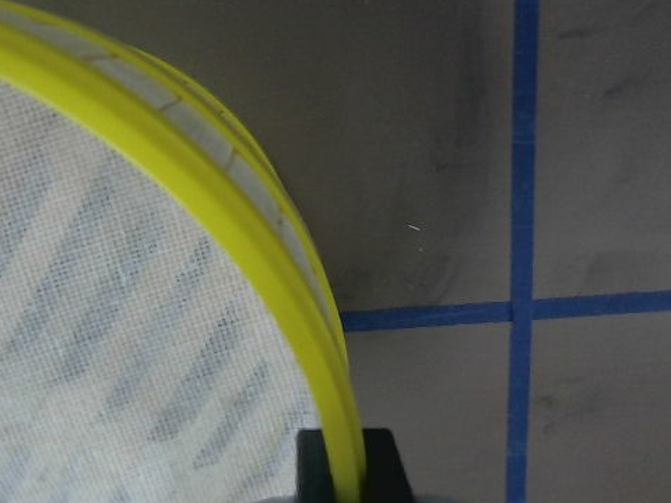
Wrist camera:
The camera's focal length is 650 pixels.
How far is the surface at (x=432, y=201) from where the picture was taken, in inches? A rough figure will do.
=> 11
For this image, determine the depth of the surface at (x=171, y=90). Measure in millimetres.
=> 131
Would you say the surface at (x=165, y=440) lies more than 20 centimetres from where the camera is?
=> no
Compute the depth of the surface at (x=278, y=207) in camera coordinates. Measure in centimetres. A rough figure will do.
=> 13
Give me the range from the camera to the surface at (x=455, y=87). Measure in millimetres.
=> 269
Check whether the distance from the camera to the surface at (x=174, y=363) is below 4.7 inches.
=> no
